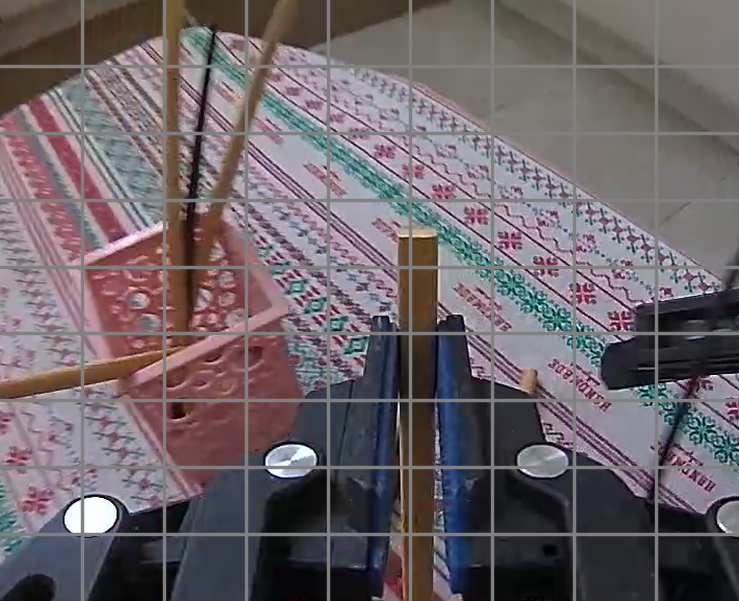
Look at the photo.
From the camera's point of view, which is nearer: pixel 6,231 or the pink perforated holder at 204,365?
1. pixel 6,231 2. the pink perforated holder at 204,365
2
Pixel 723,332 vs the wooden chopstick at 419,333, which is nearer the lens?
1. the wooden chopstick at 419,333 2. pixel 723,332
1
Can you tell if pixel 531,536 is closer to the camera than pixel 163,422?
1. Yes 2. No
1
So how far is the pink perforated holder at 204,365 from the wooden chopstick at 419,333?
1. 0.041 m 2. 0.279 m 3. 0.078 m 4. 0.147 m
4
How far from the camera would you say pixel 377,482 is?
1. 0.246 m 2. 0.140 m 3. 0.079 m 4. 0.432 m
3
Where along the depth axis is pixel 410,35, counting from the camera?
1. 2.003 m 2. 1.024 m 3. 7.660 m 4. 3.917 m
2
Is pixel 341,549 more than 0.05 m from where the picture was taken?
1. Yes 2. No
1
